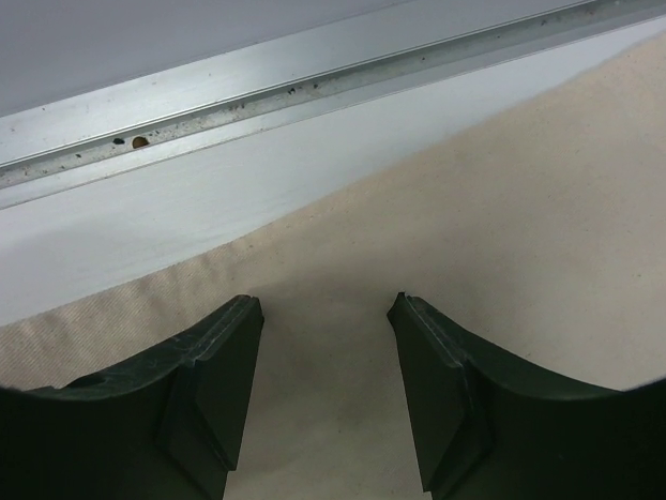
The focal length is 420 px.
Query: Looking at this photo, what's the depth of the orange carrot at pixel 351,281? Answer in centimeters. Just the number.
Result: no orange carrot in this image
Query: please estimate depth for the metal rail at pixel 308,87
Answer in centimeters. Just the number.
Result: 17.3
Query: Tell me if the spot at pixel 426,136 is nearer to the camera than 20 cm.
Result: yes
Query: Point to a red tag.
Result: can't see any red tag
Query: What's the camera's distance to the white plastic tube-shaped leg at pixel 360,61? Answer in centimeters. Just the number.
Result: can't see any white plastic tube-shaped leg
